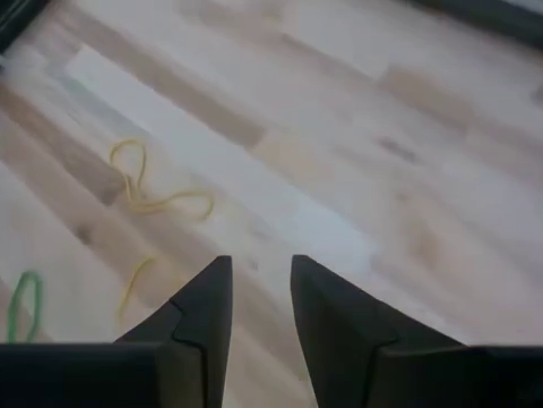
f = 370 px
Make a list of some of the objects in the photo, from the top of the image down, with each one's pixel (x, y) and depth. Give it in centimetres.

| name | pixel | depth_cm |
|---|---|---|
| yellow string | [137, 201] | 37.9 |
| green string | [28, 277] | 38.3 |

